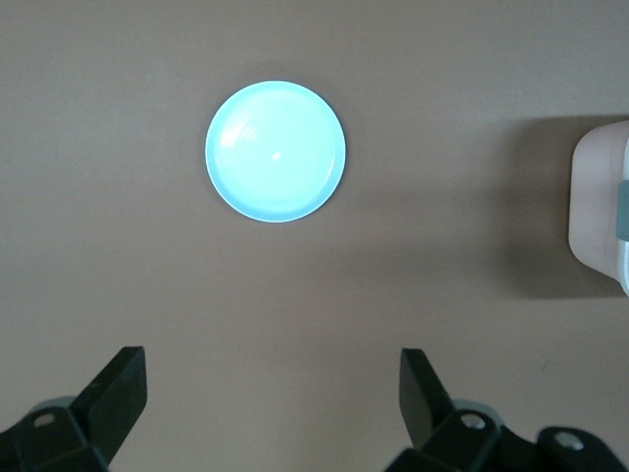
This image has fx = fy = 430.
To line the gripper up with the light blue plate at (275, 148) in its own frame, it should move 0.023 meters left and 0.107 meters up.
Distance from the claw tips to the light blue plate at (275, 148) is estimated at 0.442 meters.
